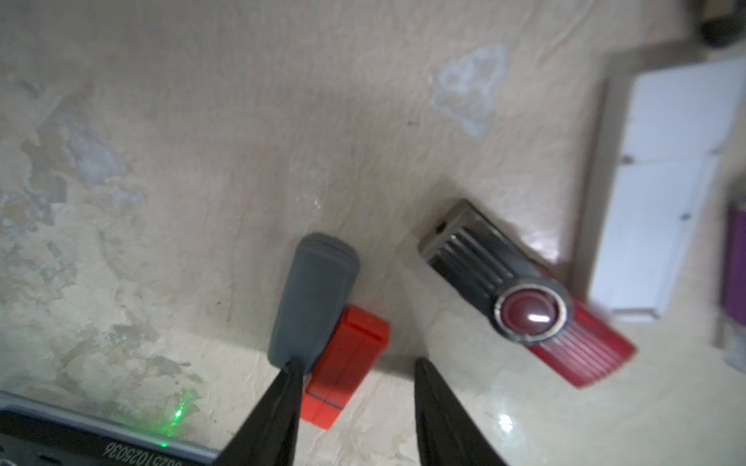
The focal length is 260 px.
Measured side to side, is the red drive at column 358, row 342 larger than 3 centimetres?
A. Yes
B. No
B. No
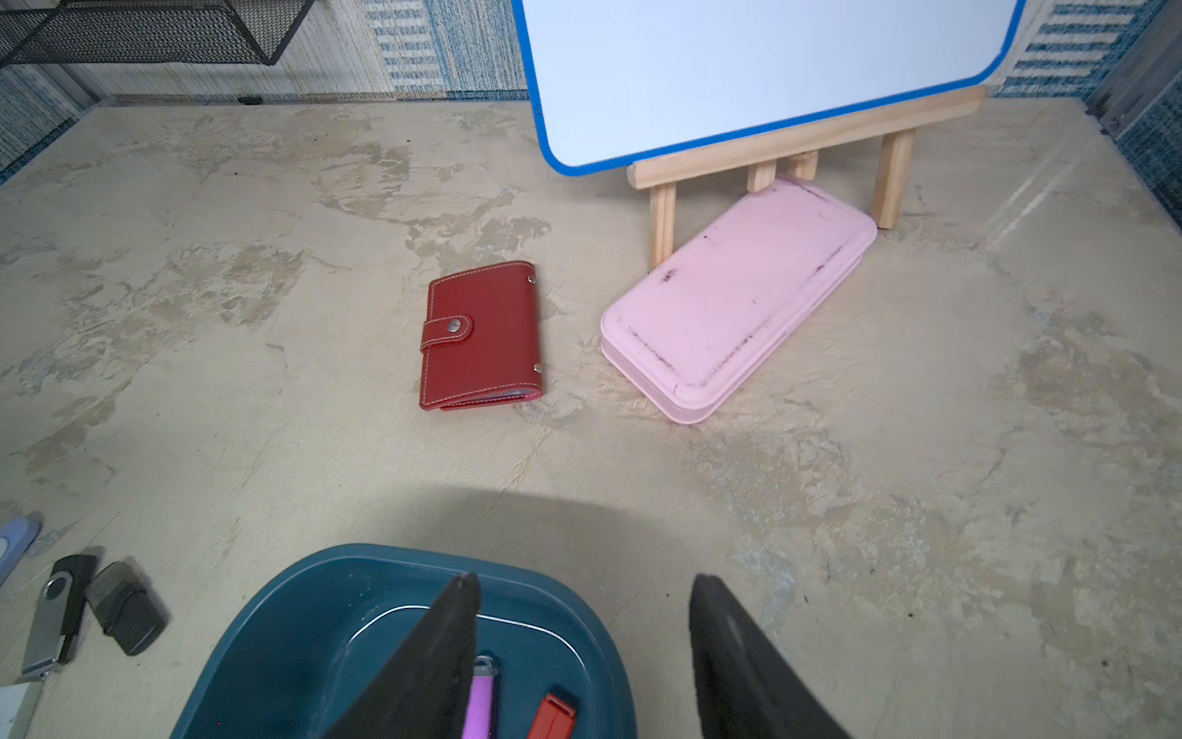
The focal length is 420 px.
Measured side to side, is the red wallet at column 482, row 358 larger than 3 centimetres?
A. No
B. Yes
B. Yes
